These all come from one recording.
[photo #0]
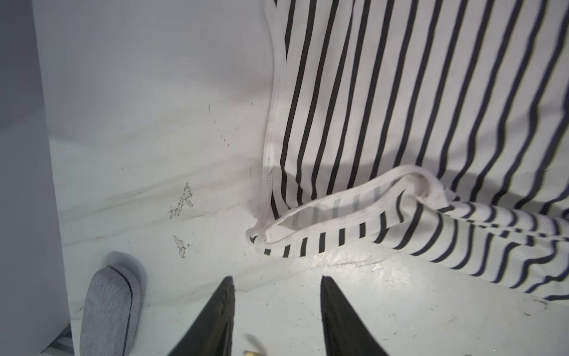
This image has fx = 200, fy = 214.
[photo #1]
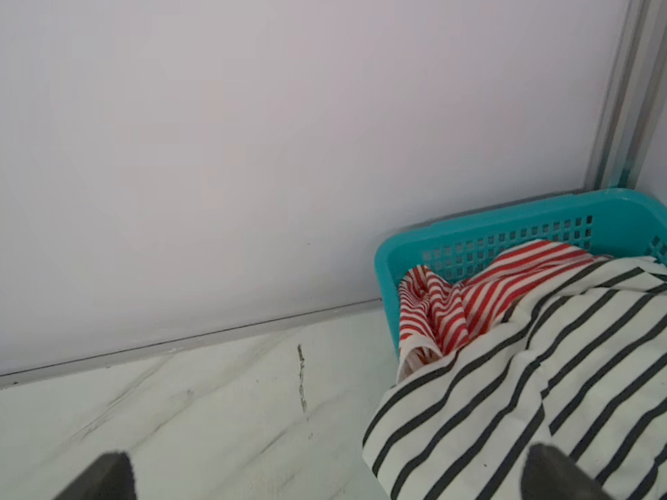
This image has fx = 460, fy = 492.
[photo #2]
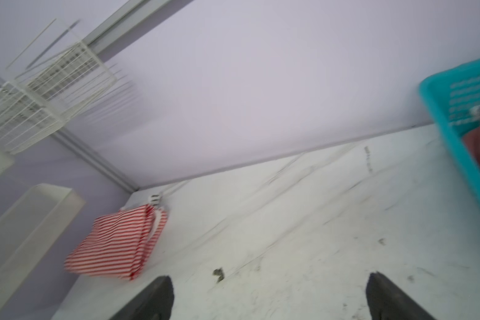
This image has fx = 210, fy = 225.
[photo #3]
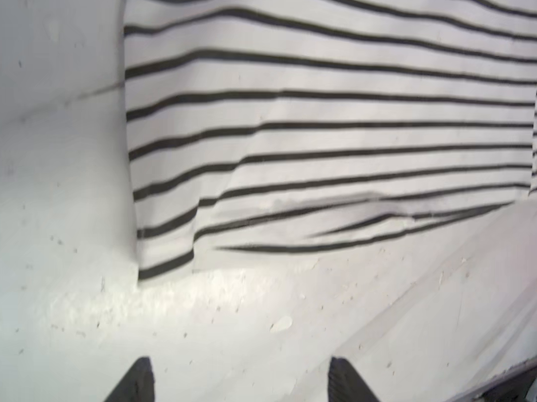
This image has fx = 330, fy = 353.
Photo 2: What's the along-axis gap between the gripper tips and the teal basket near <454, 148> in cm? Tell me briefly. Roughly 16.9 centimetres.
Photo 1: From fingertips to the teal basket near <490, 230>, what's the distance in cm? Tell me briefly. Approximately 36.6 centimetres.
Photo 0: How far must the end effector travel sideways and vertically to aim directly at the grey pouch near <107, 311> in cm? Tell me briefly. Approximately 19.8 centimetres to the left and 14.8 centimetres down.
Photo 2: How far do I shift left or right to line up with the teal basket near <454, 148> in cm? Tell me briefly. My estimate is 22.9 centimetres to the right.
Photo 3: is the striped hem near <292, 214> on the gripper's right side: yes
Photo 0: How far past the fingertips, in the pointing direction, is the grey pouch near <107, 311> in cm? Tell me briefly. Around 8.3 centimetres to go.
